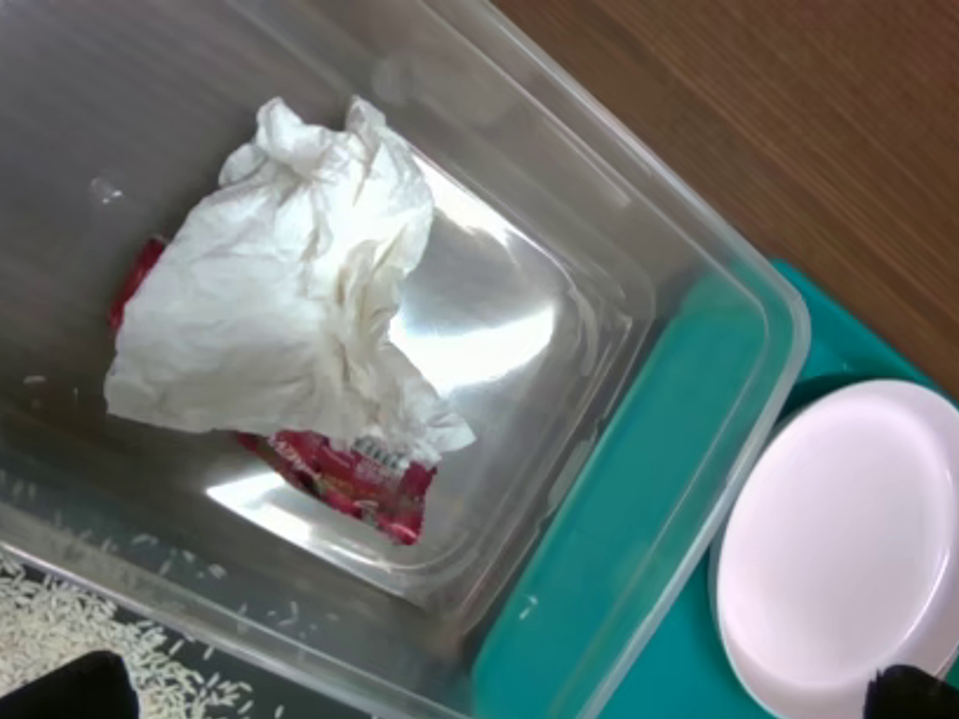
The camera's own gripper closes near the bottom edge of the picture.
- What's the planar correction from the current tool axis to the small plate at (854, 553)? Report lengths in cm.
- right: 19.1 cm, then down: 17.5 cm
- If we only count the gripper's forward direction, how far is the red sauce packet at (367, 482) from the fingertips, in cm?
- 16.8 cm
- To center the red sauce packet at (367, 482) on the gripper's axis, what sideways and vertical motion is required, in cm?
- left: 5.0 cm, then down: 6.8 cm
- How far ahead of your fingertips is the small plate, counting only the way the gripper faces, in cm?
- 27.3 cm
